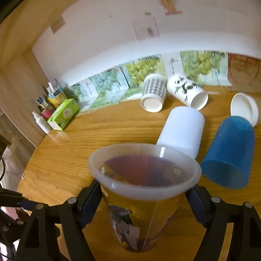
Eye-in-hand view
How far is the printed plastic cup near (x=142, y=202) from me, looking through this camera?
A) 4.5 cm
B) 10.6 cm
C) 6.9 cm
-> C) 6.9 cm
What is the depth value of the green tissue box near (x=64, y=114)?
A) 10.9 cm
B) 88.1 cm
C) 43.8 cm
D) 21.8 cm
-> C) 43.8 cm
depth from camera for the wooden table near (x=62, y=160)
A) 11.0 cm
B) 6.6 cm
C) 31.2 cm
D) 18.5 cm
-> C) 31.2 cm
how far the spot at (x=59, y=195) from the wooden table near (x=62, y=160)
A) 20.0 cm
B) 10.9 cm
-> B) 10.9 cm
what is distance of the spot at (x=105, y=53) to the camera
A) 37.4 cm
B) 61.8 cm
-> A) 37.4 cm
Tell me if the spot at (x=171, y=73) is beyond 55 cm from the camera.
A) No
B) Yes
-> A) No
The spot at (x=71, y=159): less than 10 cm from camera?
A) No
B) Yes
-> A) No
